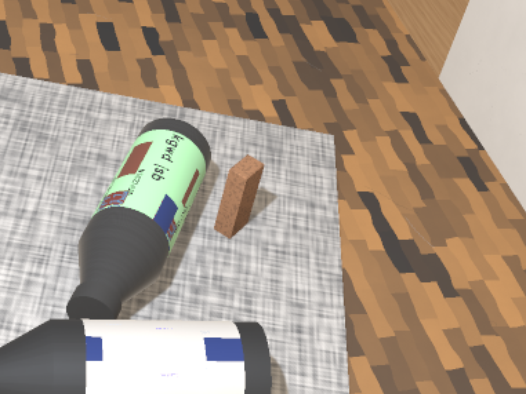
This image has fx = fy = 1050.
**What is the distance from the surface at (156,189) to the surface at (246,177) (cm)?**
Approximately 6.3 centimetres.

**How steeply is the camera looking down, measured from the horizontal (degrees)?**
Approximately 40 degrees.

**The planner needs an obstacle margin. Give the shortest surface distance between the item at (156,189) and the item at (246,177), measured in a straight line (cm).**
Approximately 1.7 centimetres.

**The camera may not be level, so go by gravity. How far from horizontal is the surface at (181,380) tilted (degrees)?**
Approximately 39 degrees.

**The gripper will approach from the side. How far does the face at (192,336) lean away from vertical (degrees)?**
Approximately 82 degrees.

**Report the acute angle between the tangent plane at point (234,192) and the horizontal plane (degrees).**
Approximately 90 degrees.

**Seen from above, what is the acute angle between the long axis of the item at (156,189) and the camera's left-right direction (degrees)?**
Approximately 77 degrees.

